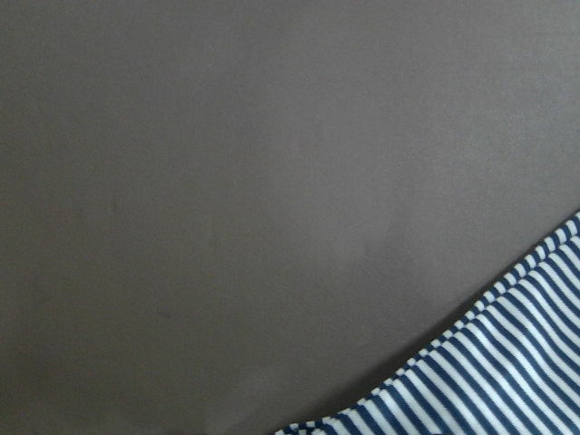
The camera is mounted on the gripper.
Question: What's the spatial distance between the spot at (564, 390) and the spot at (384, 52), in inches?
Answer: 6.1 inches

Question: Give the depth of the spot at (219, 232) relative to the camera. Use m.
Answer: 0.164 meters

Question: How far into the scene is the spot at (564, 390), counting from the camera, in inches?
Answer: 6.5 inches

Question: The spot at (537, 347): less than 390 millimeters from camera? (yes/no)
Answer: yes

